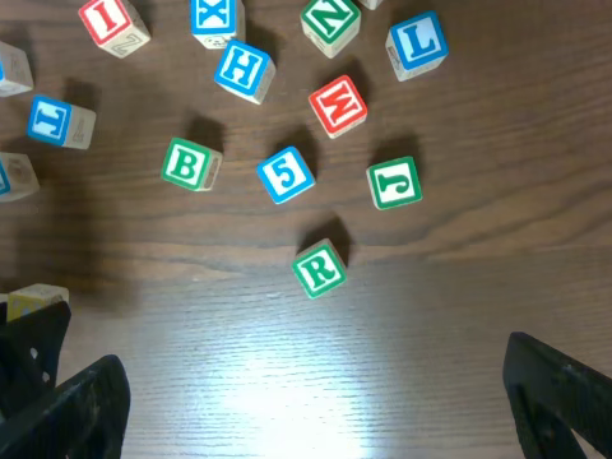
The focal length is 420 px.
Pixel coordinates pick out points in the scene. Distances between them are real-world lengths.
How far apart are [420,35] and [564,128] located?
0.126m

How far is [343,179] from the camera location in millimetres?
309

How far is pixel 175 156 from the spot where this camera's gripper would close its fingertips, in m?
0.229

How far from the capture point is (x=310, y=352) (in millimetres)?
326

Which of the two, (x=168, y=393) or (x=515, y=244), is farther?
(x=168, y=393)

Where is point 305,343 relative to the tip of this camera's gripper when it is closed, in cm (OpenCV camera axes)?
(0.1, 5.5, 23.1)

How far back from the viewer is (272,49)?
30.4cm

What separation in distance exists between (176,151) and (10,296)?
0.562ft

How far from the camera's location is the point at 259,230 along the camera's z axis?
0.319 metres

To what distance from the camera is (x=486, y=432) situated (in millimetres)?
322

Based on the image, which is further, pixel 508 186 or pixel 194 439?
pixel 194 439

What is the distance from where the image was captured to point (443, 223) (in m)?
0.307

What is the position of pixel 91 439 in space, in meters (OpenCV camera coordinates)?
(-0.043, 0.042, 0.083)

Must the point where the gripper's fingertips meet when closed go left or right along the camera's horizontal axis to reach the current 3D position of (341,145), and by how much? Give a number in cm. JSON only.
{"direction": "right", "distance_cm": 2.7}

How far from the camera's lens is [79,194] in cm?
32.8

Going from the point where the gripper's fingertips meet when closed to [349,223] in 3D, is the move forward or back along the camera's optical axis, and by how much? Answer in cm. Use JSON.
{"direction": "forward", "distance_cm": 21.8}

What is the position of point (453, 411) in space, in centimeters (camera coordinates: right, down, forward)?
(11.5, 14.1, 32.2)

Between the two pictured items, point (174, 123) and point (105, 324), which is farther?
point (105, 324)

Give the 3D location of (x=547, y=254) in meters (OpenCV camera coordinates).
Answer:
(0.177, 0.018, 0.303)

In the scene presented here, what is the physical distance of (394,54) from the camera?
279 mm

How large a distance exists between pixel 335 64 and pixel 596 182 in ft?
0.673

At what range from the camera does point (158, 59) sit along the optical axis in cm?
31.1

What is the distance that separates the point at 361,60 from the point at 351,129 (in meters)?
0.050

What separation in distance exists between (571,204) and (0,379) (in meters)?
0.382

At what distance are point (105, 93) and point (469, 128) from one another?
0.277m
